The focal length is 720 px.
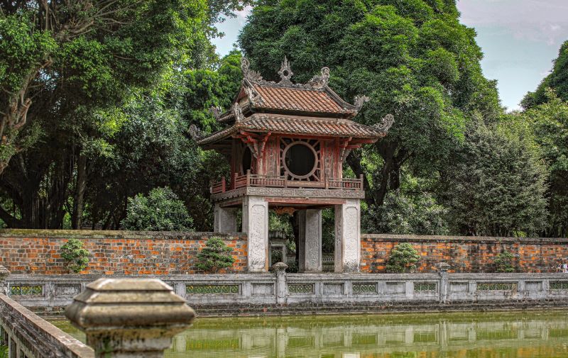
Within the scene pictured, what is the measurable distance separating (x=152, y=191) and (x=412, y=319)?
36.8ft

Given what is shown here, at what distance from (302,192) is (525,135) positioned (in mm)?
11796

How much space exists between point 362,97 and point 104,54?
982 cm

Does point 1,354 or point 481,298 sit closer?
point 1,354

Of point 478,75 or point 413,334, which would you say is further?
point 478,75

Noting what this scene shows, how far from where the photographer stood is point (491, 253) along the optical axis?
26.6 m

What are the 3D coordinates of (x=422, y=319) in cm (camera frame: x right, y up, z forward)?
(378, -385, 1967)

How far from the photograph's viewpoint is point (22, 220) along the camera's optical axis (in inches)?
1121

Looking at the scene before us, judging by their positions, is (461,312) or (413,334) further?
(461,312)

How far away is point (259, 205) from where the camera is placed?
2338 cm

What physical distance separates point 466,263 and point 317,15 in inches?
489

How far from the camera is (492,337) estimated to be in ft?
52.5

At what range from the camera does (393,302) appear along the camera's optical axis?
20.9 m

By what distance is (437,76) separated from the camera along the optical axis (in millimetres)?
29766

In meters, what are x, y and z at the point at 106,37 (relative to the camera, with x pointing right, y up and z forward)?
(-4.78, 3.83, 19.38)

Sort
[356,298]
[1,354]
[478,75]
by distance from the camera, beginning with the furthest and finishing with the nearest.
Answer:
[478,75]
[356,298]
[1,354]

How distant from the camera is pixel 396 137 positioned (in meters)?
29.3

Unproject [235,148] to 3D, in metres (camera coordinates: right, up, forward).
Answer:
(-1.78, 1.12, 26.27)

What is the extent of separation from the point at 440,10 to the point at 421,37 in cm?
340

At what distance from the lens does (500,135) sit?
97.1ft

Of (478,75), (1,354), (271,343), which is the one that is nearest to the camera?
(1,354)

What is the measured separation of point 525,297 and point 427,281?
138 inches

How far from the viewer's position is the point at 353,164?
32.6 metres
